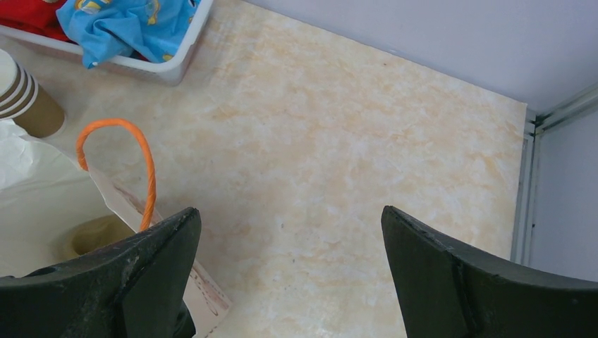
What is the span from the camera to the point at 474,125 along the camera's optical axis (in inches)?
22.88

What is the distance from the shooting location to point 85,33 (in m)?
0.388

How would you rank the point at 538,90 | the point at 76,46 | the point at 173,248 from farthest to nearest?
the point at 538,90 → the point at 76,46 → the point at 173,248

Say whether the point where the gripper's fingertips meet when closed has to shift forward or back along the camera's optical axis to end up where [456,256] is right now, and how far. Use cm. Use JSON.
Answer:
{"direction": "back", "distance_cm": 6.3}

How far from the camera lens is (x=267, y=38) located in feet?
1.954

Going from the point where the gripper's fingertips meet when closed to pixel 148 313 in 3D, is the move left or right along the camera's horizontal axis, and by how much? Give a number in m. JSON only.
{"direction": "left", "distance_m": 0.044}

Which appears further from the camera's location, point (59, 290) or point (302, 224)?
point (302, 224)

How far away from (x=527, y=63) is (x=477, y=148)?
0.168 metres

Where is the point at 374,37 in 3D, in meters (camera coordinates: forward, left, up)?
(0.599, -0.148, 0.264)

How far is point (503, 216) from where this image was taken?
528 millimetres

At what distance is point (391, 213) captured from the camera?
13.7 cm

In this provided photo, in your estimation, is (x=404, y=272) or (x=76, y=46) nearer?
(x=404, y=272)

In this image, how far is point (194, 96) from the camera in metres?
0.540

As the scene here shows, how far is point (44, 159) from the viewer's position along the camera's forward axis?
25.6 centimetres

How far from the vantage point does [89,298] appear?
0.068 m

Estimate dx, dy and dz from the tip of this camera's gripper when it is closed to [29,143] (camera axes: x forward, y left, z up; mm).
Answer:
(89, 209, 42)

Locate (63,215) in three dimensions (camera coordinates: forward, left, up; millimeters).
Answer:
(358, 280, -52)

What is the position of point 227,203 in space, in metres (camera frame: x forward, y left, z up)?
(0.487, 0.115, -0.052)

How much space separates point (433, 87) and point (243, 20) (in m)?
0.399

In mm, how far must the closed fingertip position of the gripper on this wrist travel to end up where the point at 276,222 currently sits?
343

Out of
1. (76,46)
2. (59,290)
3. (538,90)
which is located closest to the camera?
(59,290)

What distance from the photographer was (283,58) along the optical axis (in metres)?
0.584

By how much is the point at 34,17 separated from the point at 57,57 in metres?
0.126

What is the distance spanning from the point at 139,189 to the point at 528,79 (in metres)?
0.717

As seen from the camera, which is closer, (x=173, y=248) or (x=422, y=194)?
(x=173, y=248)

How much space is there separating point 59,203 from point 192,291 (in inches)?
7.63

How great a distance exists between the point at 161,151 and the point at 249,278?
252mm
